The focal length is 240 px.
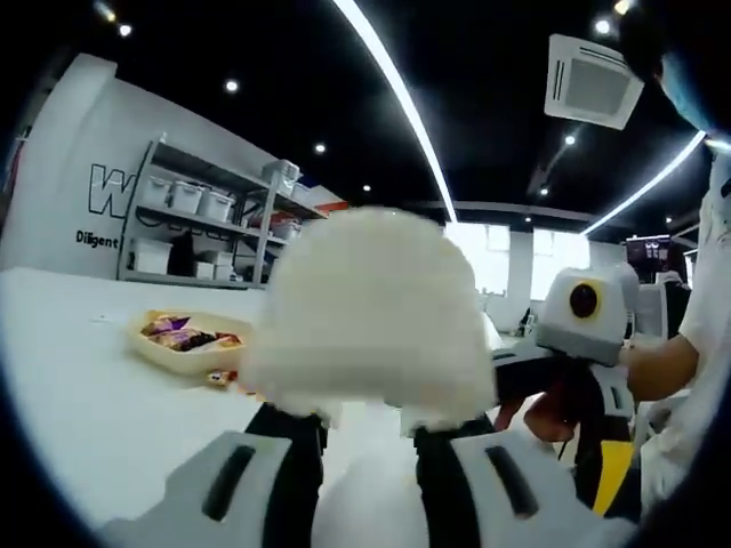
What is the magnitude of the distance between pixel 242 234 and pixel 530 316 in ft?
17.23

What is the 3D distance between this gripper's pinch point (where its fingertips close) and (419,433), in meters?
0.06

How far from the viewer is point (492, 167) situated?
3.33 metres

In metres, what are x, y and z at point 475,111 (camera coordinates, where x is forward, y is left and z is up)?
(2.153, -1.244, 1.915)

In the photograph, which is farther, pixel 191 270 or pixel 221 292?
pixel 191 270

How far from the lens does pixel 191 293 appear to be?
680 millimetres

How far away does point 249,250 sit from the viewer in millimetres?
2859

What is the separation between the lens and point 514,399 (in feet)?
0.44

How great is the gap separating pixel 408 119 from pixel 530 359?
253.7 centimetres

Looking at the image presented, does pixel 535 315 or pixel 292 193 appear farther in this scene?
pixel 535 315

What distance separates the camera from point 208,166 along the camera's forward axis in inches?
69.03

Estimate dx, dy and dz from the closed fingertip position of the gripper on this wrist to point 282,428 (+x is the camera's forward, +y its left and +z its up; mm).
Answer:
(-58, 27, -3)

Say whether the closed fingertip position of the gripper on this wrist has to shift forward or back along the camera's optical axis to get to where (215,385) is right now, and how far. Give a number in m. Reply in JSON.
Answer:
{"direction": "forward", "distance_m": 0.058}

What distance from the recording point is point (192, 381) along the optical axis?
171 mm

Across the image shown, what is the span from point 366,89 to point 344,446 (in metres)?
2.90

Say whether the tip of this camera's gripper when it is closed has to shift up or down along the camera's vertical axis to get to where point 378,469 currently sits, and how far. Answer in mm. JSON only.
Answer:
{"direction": "down", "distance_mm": 77}

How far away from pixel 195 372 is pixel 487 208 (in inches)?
213.94

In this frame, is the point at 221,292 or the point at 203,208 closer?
the point at 221,292

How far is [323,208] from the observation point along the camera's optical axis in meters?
4.31

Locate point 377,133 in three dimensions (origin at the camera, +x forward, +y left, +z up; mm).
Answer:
(2950, -106, 1969)

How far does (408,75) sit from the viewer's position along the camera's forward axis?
1.82 meters

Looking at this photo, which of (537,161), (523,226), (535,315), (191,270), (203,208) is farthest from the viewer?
(523,226)

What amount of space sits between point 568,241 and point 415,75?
5038 mm

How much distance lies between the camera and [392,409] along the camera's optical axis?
0.687ft

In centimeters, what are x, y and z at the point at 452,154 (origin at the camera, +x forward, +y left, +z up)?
(327.1, -129.4, 186.4)

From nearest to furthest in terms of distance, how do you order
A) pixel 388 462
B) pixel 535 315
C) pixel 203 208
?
pixel 388 462 < pixel 203 208 < pixel 535 315

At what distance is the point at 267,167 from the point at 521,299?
5.60m
